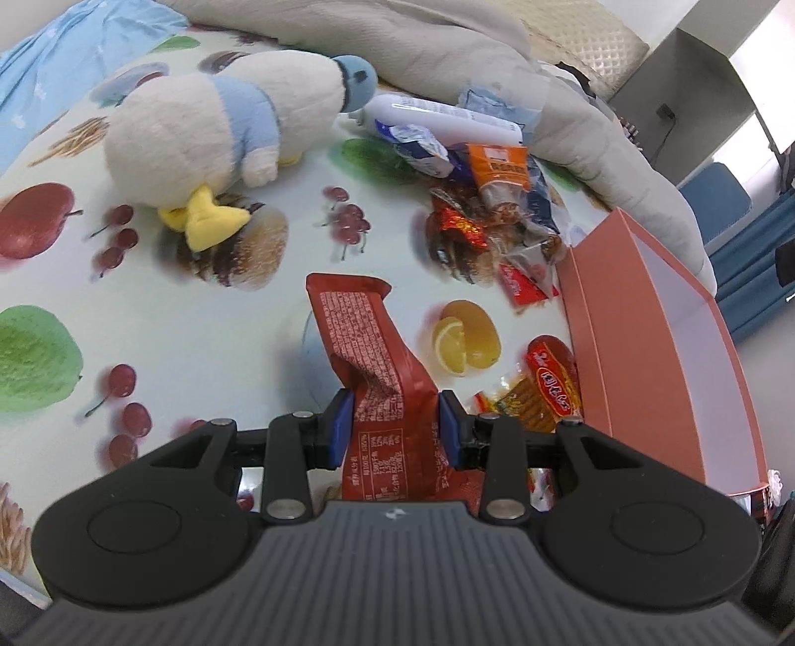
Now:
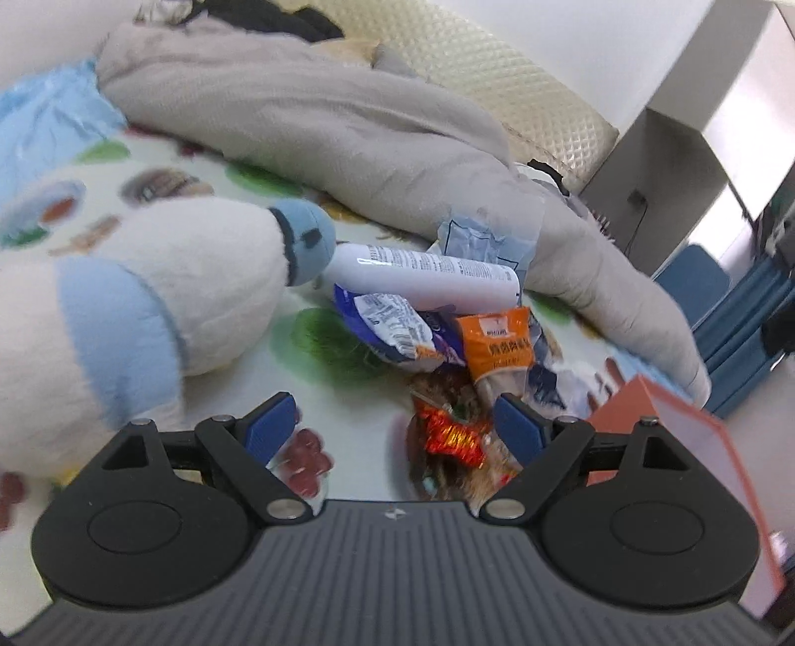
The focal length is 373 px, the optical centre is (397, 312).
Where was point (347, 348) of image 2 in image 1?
[383, 163]
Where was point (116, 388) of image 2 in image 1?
[243, 133]
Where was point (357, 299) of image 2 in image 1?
[391, 128]
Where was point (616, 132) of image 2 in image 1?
[646, 47]
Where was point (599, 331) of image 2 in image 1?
[606, 204]
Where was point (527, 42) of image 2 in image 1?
out of view
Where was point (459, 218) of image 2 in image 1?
[476, 89]
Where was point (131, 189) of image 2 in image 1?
[207, 64]
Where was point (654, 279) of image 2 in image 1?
[675, 185]
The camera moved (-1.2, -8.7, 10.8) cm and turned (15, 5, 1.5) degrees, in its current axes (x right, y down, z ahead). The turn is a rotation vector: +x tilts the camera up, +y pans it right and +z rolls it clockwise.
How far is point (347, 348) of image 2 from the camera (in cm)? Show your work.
Match in image 1: (383, 163)
Lens distortion: too large to triangulate
Depth by eye ≈ 31.0 cm
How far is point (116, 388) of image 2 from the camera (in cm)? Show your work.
Match in image 1: (243, 133)
Lens distortion: too large to triangulate
Depth by eye ≈ 11.2 cm
